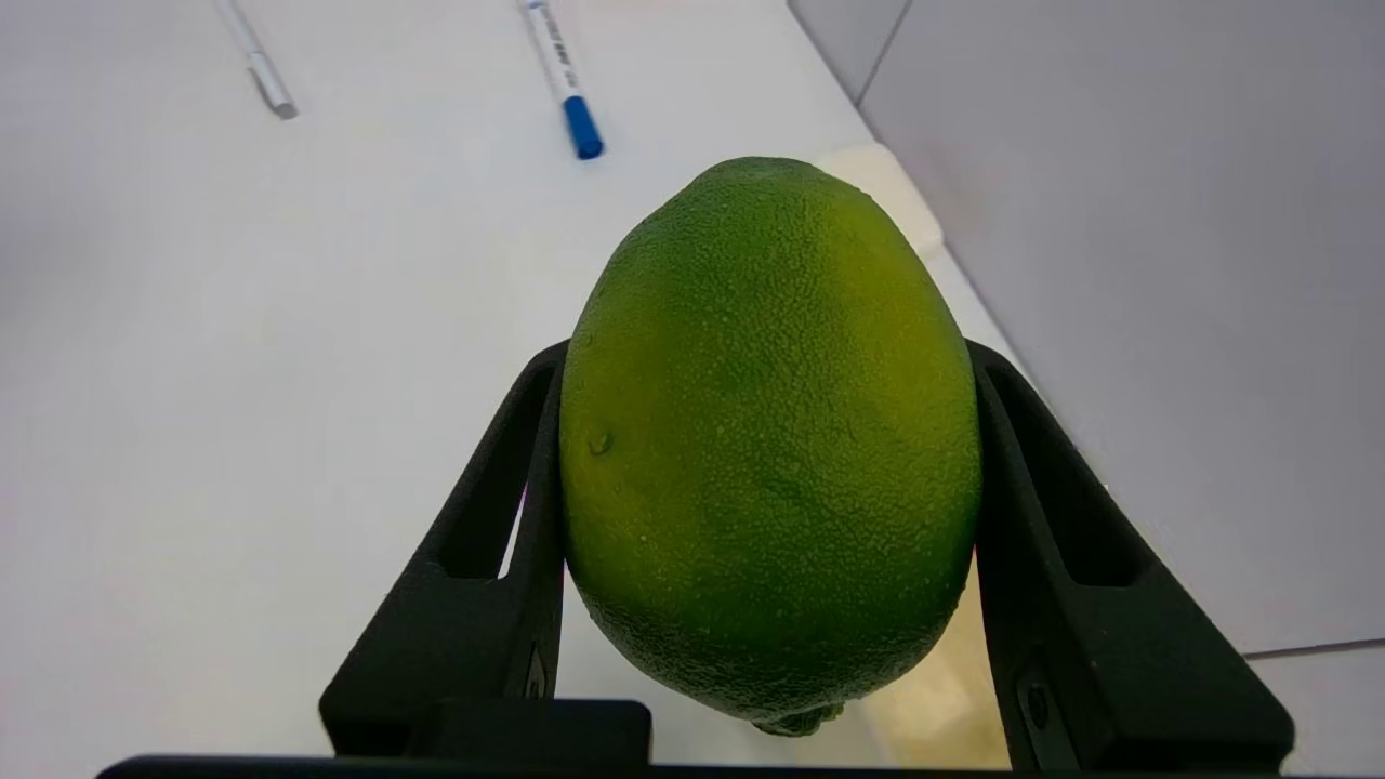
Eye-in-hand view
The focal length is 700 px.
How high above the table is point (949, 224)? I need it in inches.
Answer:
around 0.7 inches
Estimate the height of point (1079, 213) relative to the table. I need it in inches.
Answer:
around 3.9 inches
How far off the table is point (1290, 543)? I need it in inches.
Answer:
around 3.6 inches
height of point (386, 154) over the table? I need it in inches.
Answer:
around 0.0 inches
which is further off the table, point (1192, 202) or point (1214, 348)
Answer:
point (1192, 202)
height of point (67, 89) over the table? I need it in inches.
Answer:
around 0.0 inches
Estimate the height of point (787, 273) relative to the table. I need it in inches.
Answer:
around 10.5 inches
